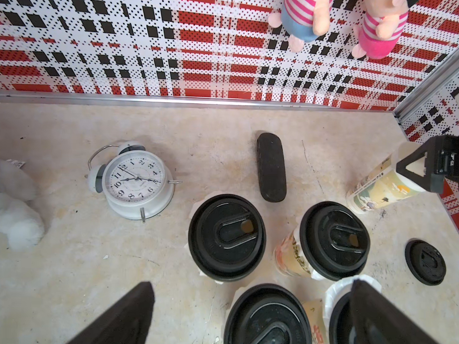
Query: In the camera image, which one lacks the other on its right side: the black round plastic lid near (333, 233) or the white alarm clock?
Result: the black round plastic lid
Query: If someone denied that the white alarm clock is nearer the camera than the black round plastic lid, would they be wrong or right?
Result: right
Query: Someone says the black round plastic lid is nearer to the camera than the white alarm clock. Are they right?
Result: yes
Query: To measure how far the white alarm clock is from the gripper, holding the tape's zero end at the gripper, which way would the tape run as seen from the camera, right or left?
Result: left
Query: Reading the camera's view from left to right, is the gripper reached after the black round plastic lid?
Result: no
